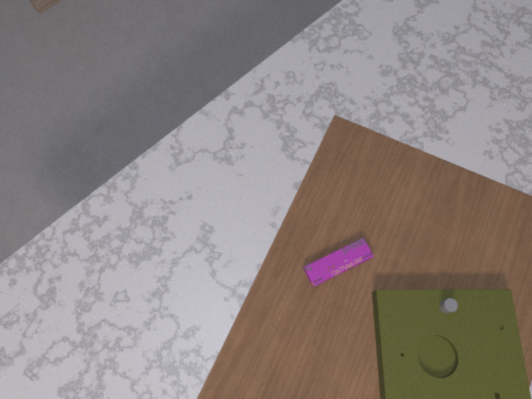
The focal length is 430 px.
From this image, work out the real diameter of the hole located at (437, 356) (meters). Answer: 0.05 m
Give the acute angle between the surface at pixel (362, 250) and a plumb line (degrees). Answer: 90 deg
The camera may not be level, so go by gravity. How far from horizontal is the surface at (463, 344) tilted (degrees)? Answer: 0 deg
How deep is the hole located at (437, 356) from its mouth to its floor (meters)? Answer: 0.01 m
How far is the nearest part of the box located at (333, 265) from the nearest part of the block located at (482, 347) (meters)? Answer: 0.04 m
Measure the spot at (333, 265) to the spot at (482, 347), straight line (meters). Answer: 0.20 m
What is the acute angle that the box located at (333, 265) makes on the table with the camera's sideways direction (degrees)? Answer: 26 deg
